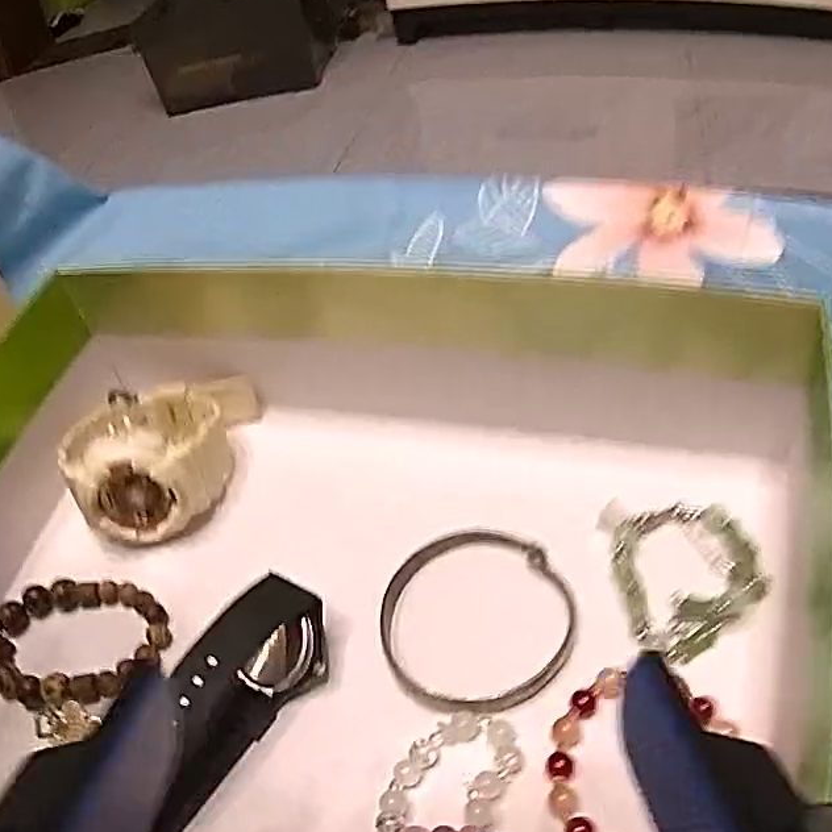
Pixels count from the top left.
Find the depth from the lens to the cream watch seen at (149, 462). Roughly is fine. Roughly 0.26 metres.
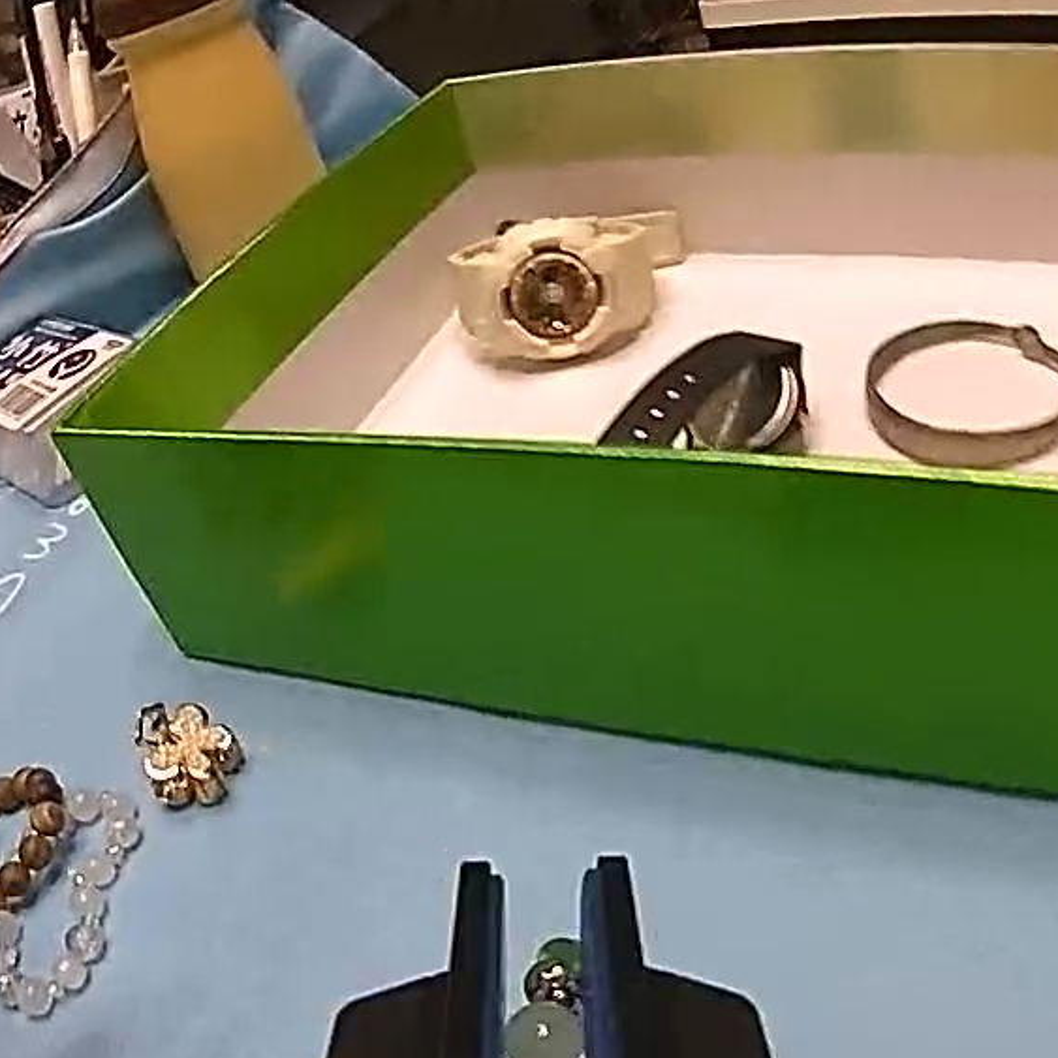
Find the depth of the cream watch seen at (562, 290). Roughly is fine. Roughly 0.33 metres.
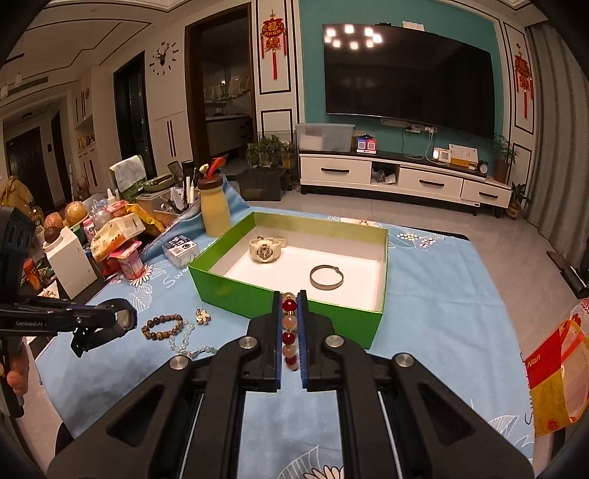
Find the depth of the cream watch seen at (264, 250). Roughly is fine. Roughly 0.42 metres.
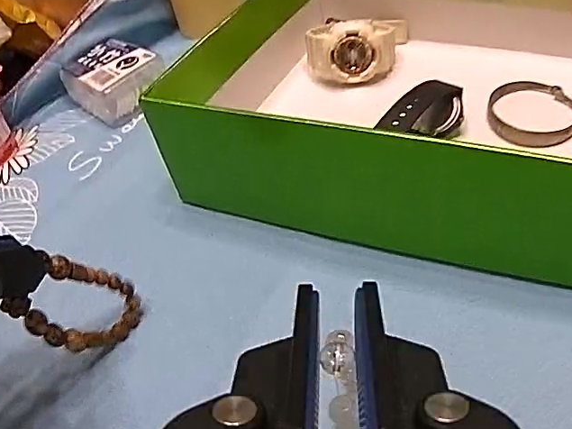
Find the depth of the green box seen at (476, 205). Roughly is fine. Roughly 0.22 metres.
